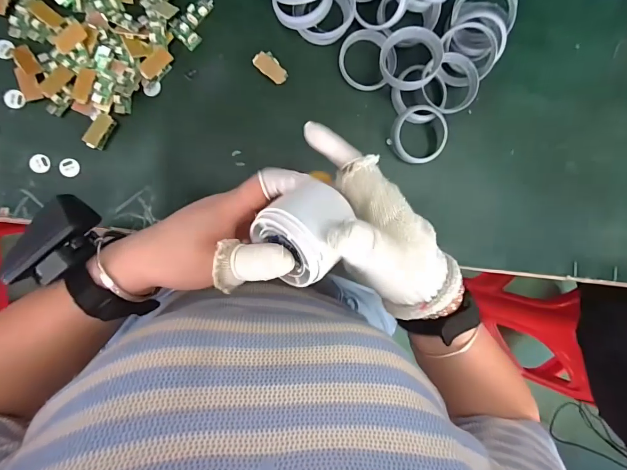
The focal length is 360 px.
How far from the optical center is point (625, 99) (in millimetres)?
437

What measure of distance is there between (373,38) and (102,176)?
30.9 cm

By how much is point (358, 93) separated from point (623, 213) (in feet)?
1.183

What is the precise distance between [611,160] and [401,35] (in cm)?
29.9

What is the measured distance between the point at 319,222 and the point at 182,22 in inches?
10.33

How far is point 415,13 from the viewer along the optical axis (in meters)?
0.389

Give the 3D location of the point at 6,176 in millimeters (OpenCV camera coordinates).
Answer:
(-281, -53, 326)

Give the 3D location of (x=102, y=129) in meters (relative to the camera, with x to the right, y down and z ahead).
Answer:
(-0.198, -0.099, 0.334)

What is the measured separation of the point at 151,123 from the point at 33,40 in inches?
4.99

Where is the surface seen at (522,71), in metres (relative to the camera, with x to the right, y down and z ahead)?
(0.240, -0.188, 0.416)

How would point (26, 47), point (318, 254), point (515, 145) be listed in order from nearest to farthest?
point (318, 254) < point (26, 47) < point (515, 145)

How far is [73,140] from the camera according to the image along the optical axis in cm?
33.4

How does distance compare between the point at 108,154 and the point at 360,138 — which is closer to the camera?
the point at 108,154

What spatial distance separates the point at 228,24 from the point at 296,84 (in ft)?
0.282

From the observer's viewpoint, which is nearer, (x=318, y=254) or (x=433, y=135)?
(x=318, y=254)

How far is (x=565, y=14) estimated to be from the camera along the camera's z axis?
424mm

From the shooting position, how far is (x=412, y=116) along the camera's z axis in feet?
1.229

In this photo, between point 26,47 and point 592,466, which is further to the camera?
point 592,466

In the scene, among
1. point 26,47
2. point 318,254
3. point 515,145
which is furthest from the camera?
point 515,145

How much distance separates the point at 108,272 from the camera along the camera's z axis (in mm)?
253

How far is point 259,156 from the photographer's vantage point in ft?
1.195

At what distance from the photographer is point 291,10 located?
361 millimetres

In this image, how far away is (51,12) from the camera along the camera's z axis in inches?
13.02
